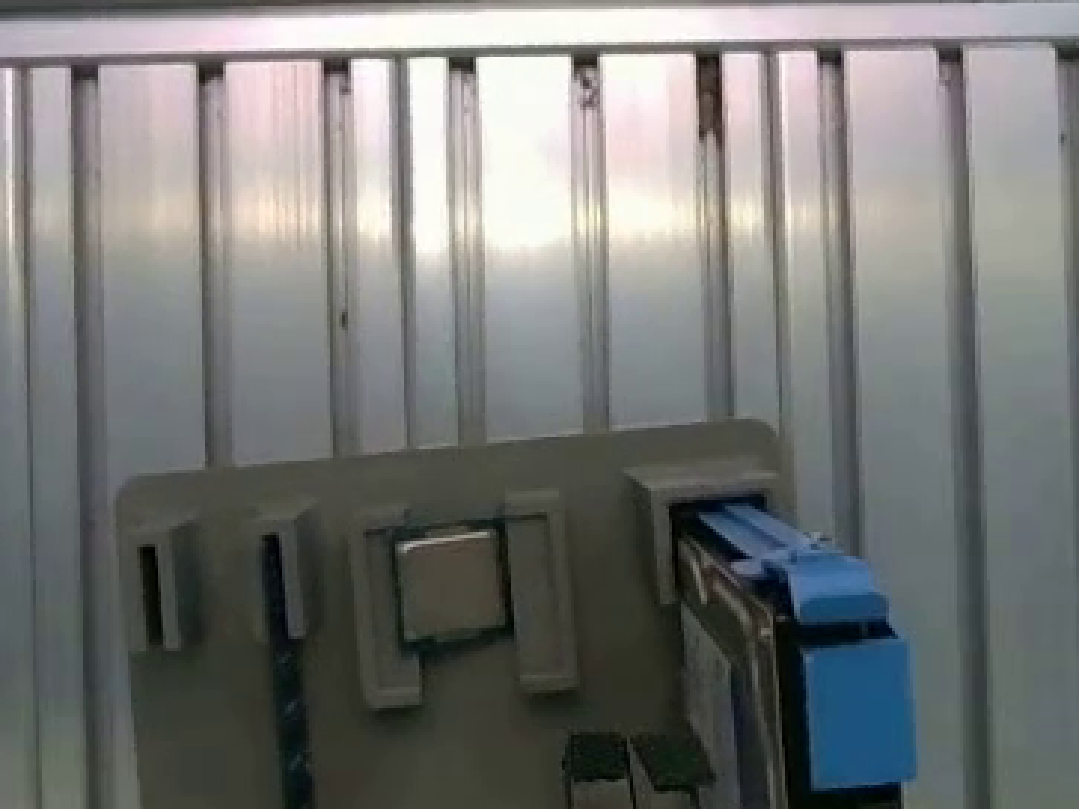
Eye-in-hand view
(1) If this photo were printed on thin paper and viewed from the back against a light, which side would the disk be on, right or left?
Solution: left
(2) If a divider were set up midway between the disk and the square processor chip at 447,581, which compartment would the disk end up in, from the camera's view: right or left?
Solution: right
